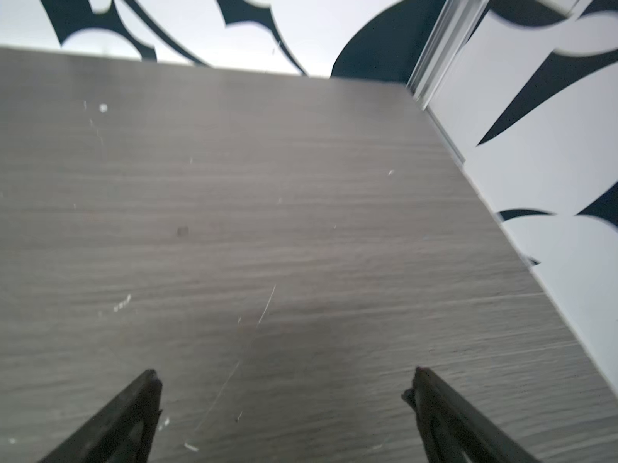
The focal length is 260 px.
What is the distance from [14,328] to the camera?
13.7 centimetres

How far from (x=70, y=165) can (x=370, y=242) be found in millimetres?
267

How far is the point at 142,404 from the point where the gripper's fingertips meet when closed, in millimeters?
46

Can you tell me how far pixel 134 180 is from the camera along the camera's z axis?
21.5 centimetres

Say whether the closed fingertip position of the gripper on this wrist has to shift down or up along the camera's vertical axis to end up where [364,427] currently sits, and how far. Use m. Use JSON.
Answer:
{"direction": "down", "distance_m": 0.054}

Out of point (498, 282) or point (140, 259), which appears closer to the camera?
point (140, 259)

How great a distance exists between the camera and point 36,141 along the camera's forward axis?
0.22 meters

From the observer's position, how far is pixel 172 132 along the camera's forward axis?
0.26m

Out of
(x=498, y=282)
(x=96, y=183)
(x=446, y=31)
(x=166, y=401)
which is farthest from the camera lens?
(x=446, y=31)

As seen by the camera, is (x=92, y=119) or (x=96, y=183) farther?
(x=92, y=119)

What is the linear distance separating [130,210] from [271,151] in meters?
0.14

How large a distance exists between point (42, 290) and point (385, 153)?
0.33 m

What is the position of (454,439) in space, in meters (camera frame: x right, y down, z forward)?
(0.040, 0.054, 0.075)

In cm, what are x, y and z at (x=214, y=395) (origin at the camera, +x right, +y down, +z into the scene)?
(-5.4, 8.7, 14.3)

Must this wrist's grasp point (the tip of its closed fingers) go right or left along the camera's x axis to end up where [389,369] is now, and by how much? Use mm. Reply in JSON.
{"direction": "right", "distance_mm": 60}

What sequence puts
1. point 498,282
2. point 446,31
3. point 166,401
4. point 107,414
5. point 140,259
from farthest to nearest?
point 446,31
point 498,282
point 140,259
point 166,401
point 107,414

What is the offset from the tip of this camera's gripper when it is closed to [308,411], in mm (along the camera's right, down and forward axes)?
(8, 46, 56)

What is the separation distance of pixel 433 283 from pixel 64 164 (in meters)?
0.33

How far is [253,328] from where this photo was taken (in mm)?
168

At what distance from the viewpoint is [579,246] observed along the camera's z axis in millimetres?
276

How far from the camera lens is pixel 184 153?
0.806 ft

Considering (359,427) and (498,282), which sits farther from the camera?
(498,282)

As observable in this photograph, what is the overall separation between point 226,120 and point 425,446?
11.87 inches

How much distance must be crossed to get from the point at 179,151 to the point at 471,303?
288 mm

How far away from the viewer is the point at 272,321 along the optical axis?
174 mm

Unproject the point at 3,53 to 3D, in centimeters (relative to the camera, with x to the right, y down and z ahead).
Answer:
(-36.0, -19.8, 27.9)

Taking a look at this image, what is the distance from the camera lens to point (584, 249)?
0.895ft
